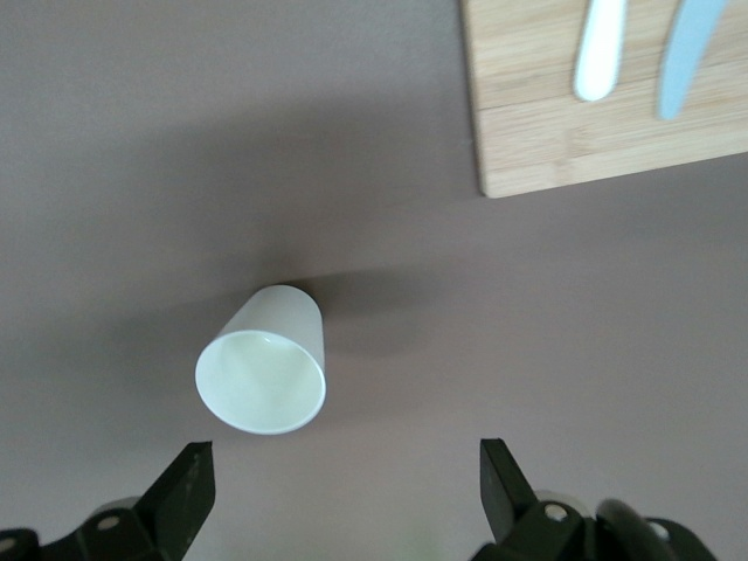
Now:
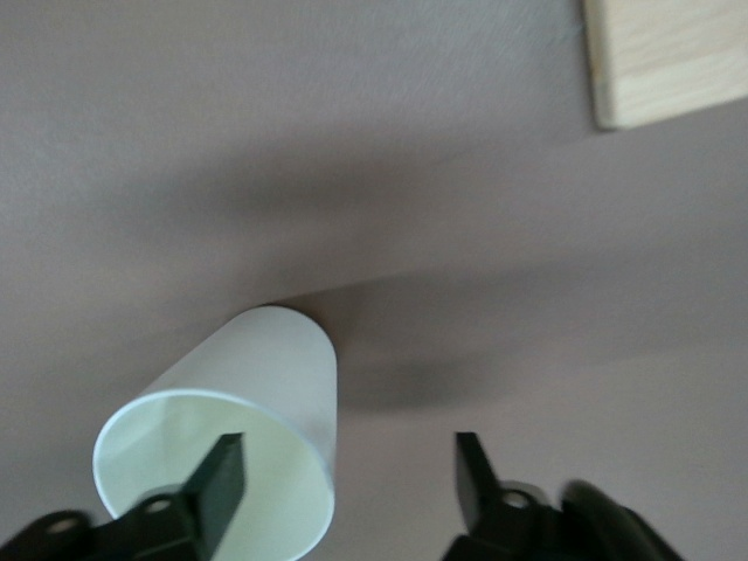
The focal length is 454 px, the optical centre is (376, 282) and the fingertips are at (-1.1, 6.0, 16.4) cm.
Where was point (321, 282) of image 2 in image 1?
[315, 271]
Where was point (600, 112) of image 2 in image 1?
[482, 186]
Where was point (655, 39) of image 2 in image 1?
[507, 155]
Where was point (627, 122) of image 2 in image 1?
[494, 195]
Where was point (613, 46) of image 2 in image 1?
[486, 155]
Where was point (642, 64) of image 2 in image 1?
[500, 167]
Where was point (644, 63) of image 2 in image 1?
[502, 167]
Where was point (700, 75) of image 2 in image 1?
[531, 175]
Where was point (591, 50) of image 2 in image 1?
[478, 154]
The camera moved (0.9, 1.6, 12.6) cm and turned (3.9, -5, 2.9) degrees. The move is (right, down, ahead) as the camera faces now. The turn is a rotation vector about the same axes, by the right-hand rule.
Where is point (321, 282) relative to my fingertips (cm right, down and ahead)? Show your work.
Match in image 1: (315, 271)
Lens distortion: small
Corrected for the turn = (315, 271) rotated by (-3.9, 5, -2.9) degrees = (355, 304)
Disparity in x = 355 - 321 = 34 px
Pixels from centre = 355 - 376 = -21 px
Depth = (focal length * move right - pixels from centre * move ahead) / disparity = (454 * 0.9 - (-21) * 12.6) / 34 = (408.6 - (-264.6)) / 34 = 673.2 / 34 = 19.8 cm
Right of the camera = (x - centre x) * depth / focal length = (321 - 376) * 19.8 / 454 = -2.4 cm
Down from the camera = (y - centre y) * depth / focal length = (282 - 282) * 19.8 / 454 = 0.0 cm
From the fingertips = (right, down, depth) - fingertips = (-2.4, 0.0, 19.8) - (-1.1, 6.0, 16.4) = (-1.3, -6.0, 3.4) cm
If I closed now, would that point be between the fingertips? no
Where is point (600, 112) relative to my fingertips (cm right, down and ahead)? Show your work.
Match in image 1: (482, 186)
Lens distortion: small
Corrected for the turn = (482, 186) rotated by (-3.9, 5, -2.9) degrees = (519, 210)
Disparity in y = 210 - 112 = 98 px
Pixels from centre = 210 - 282 = -72 px
Depth = (focal length * move down - pixels from centre * move ahead) / disparity = (454 * 1.6 - (-72) * 12.6) / 98 = (726.4 - (-907.2)) / 98 = 1633.6 / 98 = 16.7 cm
Right of the camera = (x - centre x) * depth / focal length = (600 - 376) * 16.7 / 454 = 8.2 cm
Down from the camera = (y - centre y) * depth / focal length = (112 - 282) * 16.7 / 454 = -6.3 cm
From the fingertips = (right, down, depth) - fingertips = (8.2, -6.3, 16.7) - (-1.1, 6.0, 16.4) = (9.3, -12.3, 0.3) cm
If I closed now, would that point be between the fingertips? no
